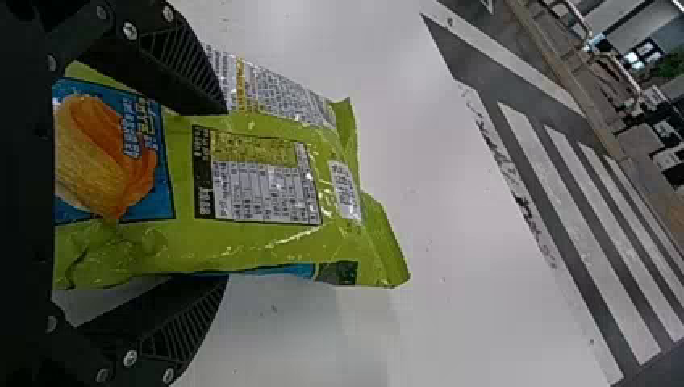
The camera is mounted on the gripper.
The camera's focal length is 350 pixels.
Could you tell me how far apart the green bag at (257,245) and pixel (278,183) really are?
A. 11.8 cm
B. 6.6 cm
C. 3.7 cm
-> C
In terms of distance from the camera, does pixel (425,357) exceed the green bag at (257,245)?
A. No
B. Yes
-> B
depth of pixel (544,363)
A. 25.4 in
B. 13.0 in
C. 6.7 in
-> B
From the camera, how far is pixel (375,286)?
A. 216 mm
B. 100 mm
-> A
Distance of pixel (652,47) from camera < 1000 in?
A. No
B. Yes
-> B
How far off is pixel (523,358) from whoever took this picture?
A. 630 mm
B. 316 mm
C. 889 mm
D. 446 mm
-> B
